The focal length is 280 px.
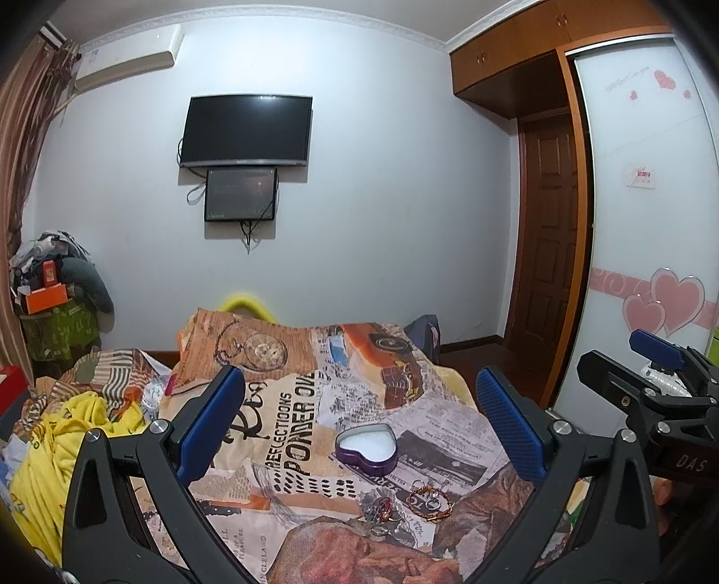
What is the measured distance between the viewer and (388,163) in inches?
62.47

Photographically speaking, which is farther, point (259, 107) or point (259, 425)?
point (259, 107)

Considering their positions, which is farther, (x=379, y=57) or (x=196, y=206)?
(x=379, y=57)

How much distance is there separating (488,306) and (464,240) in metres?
0.640

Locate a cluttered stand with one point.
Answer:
(54, 310)

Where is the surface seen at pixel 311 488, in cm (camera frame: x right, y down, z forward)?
(-6.7, 27.0, 30.0)

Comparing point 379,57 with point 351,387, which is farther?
point 379,57

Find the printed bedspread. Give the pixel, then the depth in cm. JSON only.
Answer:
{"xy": [279, 431], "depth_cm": 41.9}

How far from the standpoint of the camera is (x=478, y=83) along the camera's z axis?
1.352 metres

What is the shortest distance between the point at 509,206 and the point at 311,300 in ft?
5.740

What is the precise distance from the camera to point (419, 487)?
0.309 metres

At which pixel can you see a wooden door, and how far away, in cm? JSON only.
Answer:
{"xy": [548, 270], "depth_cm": 169.4}

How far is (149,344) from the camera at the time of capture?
130.6 cm

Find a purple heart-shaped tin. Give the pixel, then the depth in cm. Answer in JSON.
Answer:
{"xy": [367, 450], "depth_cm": 36.9}

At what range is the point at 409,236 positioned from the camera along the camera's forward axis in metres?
1.739

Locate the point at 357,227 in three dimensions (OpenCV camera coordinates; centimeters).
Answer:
(-1.8, -36.4, 161.2)

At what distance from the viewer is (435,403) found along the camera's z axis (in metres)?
0.538

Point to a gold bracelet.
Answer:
[429,497]

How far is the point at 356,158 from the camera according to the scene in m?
1.515

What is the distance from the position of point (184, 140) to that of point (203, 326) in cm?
109.6

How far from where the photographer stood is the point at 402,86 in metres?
1.490

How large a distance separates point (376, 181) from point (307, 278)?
71.8cm
